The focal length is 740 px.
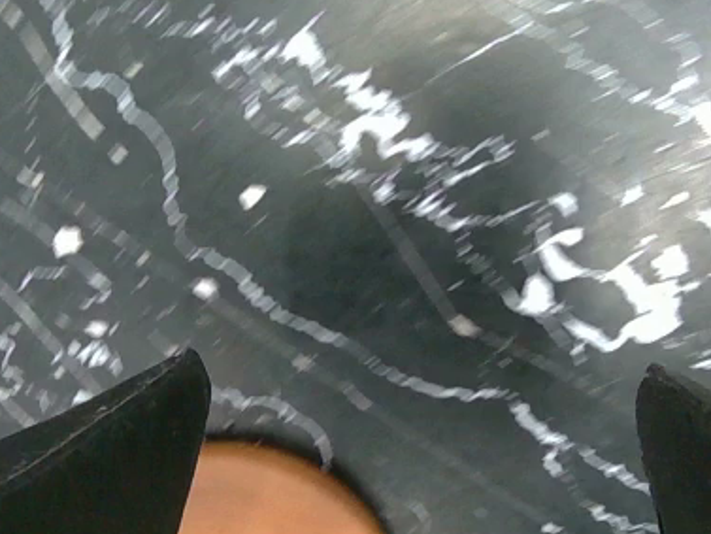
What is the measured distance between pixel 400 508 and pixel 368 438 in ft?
0.074

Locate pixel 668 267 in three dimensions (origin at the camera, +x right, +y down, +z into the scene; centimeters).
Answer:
(7.7, 0.0, 17.5)

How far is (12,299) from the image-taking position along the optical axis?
0.196m

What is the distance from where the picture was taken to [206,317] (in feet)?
0.629

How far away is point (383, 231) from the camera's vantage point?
0.181 meters

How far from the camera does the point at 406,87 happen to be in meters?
0.172

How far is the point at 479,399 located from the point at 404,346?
0.024 m

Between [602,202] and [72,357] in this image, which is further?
[72,357]

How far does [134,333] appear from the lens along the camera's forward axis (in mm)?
195

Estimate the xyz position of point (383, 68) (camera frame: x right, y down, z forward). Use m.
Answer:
(0.007, -0.046, 0.172)

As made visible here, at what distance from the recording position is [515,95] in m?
0.170

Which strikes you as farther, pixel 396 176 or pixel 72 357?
pixel 72 357

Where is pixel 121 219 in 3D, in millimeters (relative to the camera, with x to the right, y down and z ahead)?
(-57, -12, 188)

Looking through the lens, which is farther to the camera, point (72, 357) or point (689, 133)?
point (72, 357)

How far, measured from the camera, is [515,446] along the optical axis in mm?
191

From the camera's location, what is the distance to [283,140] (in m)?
0.179

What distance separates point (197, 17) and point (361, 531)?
0.134 metres

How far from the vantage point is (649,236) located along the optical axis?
0.174 metres

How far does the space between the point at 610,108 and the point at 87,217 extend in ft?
0.423
